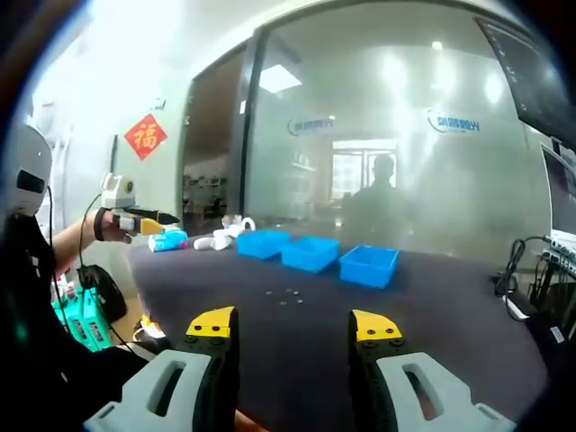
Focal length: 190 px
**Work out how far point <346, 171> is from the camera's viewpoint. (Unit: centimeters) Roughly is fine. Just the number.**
75

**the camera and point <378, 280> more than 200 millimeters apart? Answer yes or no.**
yes

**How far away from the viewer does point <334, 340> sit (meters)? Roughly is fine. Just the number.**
0.22

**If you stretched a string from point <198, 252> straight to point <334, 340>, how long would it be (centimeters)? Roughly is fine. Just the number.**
51

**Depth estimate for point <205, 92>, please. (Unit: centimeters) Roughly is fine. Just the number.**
128

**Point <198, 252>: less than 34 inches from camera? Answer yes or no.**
yes

